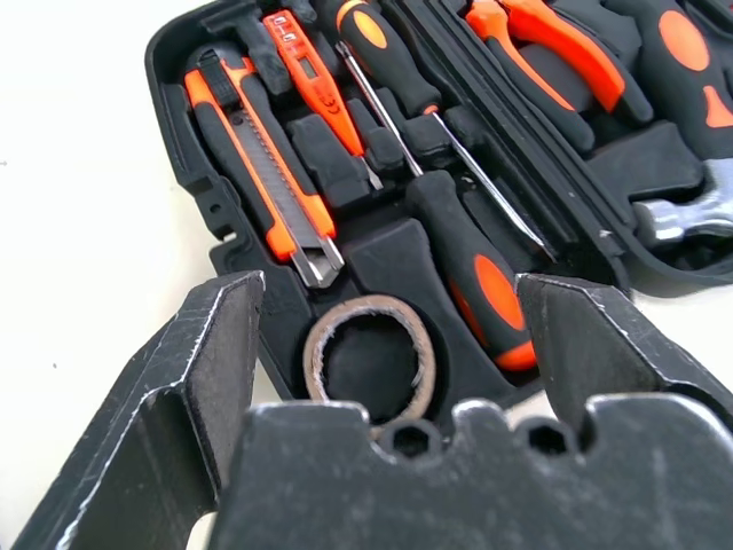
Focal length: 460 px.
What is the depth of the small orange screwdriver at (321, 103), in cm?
23.0
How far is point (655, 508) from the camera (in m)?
0.04
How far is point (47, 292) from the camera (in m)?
0.21
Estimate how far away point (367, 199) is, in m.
0.21
